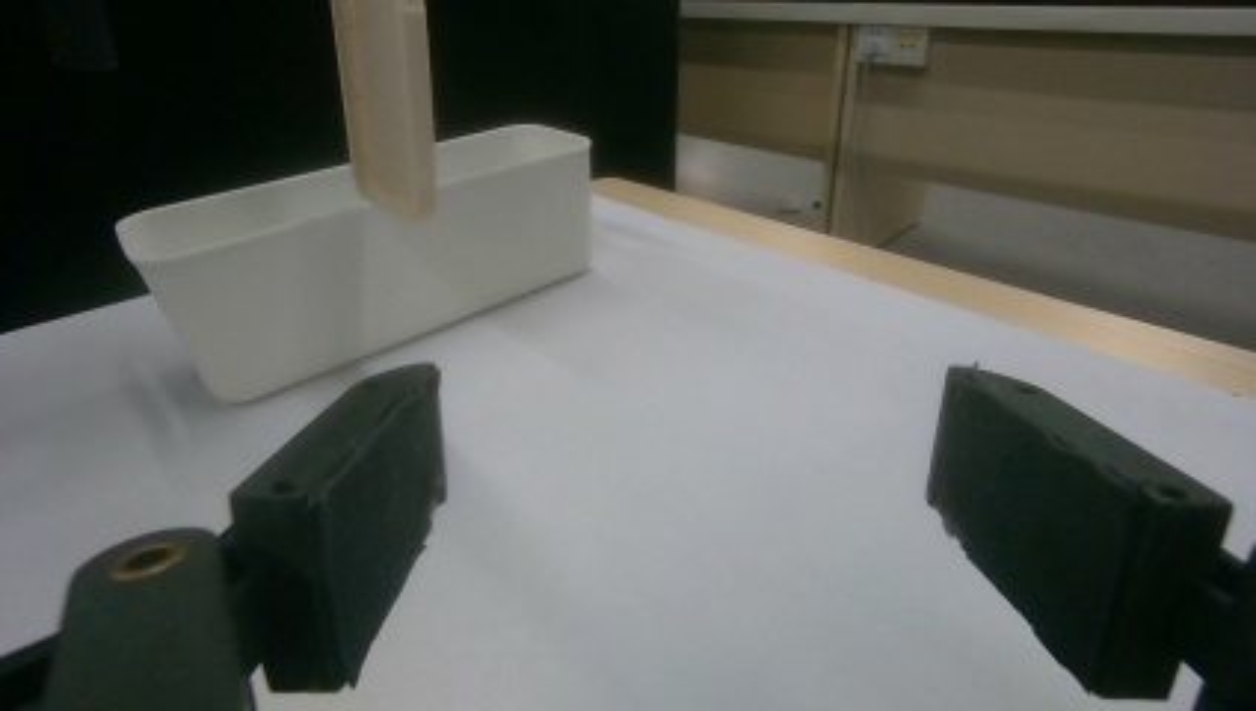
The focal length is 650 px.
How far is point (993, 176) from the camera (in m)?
1.52
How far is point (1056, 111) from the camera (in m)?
1.37
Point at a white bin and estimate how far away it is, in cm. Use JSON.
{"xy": [297, 279], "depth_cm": 35.0}
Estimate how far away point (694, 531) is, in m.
0.27
